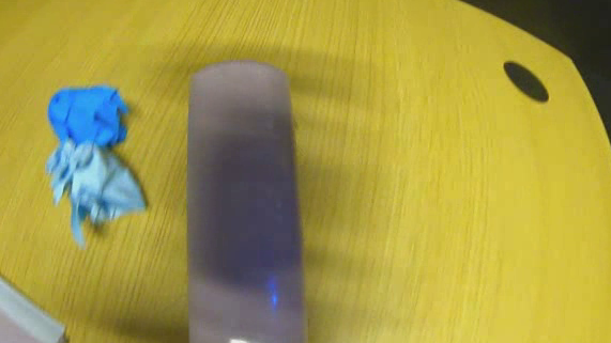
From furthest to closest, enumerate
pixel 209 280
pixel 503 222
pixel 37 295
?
pixel 503 222 > pixel 37 295 > pixel 209 280

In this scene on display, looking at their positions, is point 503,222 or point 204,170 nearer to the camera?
point 204,170

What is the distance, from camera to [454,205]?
211mm

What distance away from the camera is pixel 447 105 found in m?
0.251

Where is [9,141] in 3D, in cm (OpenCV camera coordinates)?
(-22.2, -4.4, 19.2)

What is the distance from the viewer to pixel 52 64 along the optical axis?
0.758 ft

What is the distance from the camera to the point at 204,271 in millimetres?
90

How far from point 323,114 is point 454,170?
0.322 feet

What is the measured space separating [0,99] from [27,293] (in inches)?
8.04

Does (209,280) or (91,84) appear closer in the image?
(209,280)

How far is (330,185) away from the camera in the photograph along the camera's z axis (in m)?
0.204

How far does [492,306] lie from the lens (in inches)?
7.19

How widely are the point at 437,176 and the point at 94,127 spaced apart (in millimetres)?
217

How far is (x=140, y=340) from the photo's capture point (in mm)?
146

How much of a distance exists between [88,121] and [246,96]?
12.3cm

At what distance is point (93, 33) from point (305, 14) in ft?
0.625

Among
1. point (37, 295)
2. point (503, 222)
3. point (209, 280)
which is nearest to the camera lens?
point (209, 280)

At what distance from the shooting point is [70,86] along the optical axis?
22.0cm

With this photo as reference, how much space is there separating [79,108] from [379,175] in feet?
0.621

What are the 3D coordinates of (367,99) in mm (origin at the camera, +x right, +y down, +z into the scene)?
(45, -60, 240)

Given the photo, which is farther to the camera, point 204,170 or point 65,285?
point 65,285

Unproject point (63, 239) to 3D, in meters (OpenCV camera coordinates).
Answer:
(-0.144, 0.040, 0.164)

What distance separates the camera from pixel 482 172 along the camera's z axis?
0.228 meters
